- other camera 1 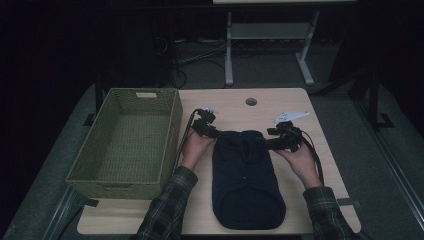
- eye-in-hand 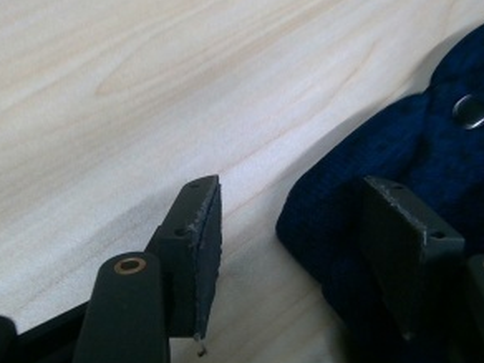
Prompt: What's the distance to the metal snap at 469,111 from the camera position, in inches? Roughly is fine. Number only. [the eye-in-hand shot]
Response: 5

